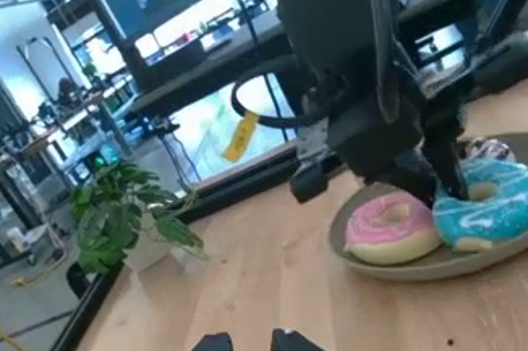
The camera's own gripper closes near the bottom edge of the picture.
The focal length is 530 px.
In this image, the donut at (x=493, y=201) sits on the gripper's right.
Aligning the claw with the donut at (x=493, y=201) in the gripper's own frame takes 19.6 centimeters right and 3.5 centimeters down.
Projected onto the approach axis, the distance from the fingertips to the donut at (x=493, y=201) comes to 25.8 centimeters.
